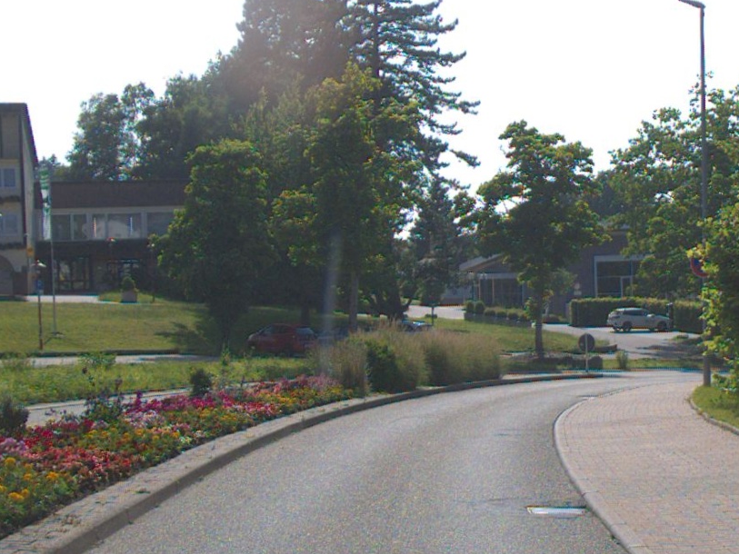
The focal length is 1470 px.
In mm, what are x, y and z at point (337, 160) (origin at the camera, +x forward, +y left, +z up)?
(46021, 968, 3447)

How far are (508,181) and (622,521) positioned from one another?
157 feet

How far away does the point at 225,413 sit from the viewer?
19.0m

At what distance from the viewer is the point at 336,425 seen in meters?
22.1

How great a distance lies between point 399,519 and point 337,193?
111ft

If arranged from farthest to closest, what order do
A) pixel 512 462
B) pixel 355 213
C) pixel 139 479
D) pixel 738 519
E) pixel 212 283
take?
pixel 212 283, pixel 355 213, pixel 512 462, pixel 139 479, pixel 738 519

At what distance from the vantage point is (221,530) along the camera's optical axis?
1091cm

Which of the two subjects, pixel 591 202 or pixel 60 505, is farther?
pixel 591 202

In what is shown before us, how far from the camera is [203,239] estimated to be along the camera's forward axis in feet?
223

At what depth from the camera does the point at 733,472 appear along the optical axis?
1320 cm

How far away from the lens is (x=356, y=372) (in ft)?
92.1

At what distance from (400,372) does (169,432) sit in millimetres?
14163

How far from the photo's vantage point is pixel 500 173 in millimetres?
58112

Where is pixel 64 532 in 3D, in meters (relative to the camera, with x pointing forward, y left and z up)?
(9.95, 2.01, -1.62)

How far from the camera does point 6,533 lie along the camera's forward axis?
31.9 ft

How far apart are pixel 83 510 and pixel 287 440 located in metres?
8.24

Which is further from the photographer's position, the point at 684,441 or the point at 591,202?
the point at 591,202

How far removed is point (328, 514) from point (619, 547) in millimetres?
2822

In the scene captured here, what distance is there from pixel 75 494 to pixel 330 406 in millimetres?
13701

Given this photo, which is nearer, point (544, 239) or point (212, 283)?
point (544, 239)

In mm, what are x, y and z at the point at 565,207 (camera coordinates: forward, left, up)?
(58154, -7805, 2639)

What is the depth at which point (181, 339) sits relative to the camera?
70.8 metres

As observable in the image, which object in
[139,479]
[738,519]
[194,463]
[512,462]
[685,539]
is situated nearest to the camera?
[685,539]
